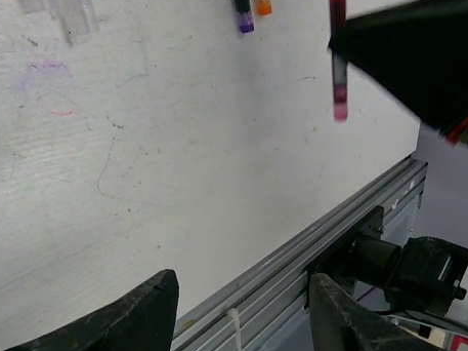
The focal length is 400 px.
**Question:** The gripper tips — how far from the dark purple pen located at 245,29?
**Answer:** 201 mm

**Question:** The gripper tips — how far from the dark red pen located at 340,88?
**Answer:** 157 mm

